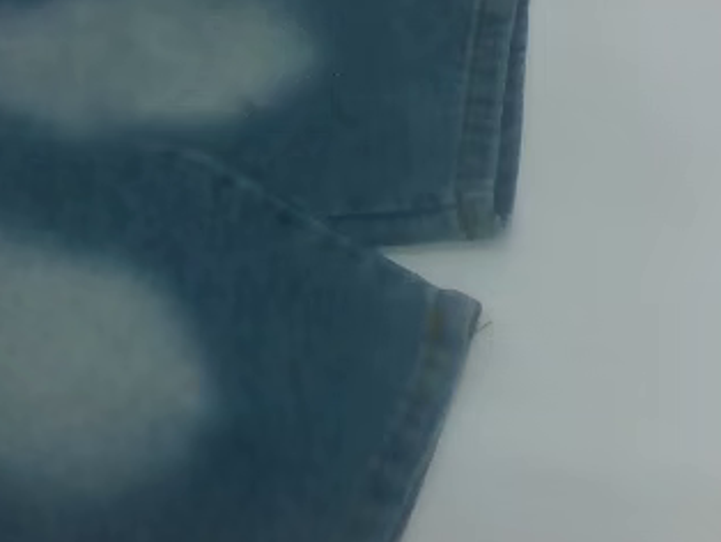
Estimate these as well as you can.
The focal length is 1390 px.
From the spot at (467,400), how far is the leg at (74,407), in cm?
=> roughly 14.2 centimeters
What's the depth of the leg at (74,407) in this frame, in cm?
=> roughly 49.8 centimeters
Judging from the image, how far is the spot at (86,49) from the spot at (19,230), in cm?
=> roughly 11.8 centimeters
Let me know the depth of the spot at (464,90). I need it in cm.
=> roughly 60.9 centimeters
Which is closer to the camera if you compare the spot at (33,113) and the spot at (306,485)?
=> the spot at (306,485)
